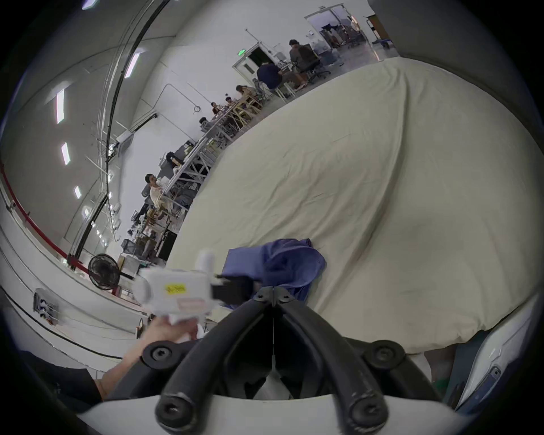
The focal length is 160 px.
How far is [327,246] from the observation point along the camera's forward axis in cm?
31.3

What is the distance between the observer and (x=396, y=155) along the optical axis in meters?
0.289

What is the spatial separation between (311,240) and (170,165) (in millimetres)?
3304

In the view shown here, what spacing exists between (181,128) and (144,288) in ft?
32.403

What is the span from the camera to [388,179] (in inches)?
11.20

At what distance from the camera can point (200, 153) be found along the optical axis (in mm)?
1459

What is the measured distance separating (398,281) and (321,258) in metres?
0.149

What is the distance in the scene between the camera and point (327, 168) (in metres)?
0.424

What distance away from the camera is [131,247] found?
10.864 ft

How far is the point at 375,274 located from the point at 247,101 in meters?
5.739

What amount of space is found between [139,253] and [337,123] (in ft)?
16.451

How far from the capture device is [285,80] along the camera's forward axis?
9.019ft

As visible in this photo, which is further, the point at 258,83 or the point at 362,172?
the point at 258,83

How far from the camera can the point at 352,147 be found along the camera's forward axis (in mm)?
397

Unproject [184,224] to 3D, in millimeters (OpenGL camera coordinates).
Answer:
(-687, -55, -1148)

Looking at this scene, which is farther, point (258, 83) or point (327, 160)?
point (258, 83)

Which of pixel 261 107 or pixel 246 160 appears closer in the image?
pixel 246 160

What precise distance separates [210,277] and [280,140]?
27.86 inches

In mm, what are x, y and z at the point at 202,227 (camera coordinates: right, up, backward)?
(-384, -54, -833)

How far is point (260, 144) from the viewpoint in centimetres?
91.5

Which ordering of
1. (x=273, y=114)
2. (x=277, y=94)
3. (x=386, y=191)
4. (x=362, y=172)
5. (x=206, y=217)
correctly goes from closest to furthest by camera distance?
1. (x=386, y=191)
2. (x=362, y=172)
3. (x=206, y=217)
4. (x=273, y=114)
5. (x=277, y=94)

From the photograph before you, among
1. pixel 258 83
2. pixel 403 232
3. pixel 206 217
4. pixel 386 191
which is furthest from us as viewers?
pixel 258 83

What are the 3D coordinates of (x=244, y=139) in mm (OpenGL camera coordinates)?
(-236, 674, -1271)
